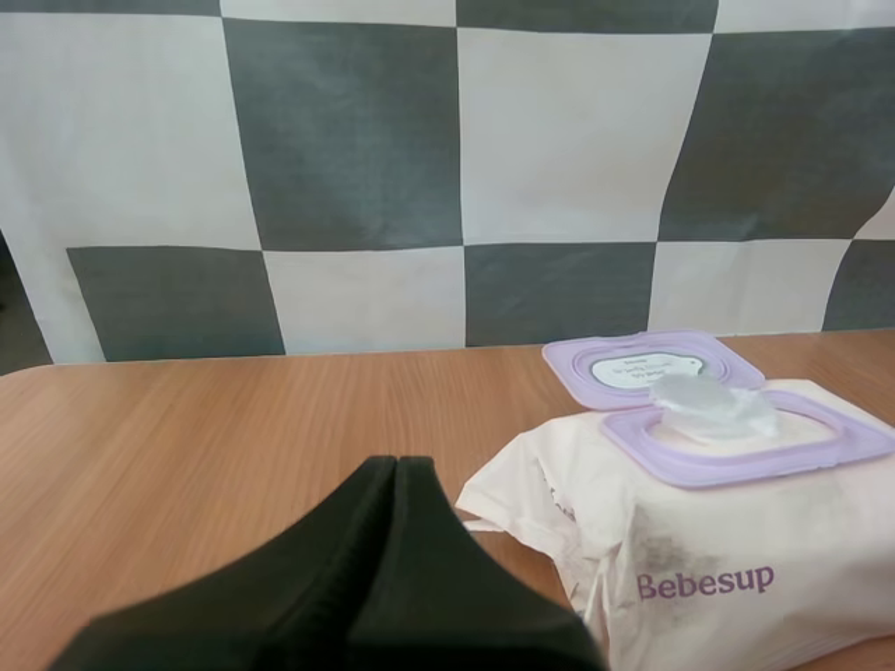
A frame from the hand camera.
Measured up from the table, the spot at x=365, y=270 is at 3 inches.
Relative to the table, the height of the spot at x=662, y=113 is 7 inches.
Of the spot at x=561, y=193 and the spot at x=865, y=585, the spot at x=561, y=193 is higher.
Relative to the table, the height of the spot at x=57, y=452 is 0 inches.
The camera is 9 inches above the table.
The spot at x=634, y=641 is 2 inches above the table.
